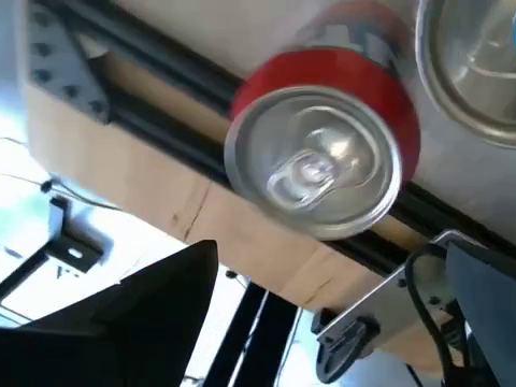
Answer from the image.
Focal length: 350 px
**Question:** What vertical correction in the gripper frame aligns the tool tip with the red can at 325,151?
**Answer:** Go 1.2 in up.

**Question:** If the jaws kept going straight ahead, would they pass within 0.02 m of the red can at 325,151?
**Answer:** no

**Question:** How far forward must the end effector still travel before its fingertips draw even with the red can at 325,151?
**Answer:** 0.4 in ahead.

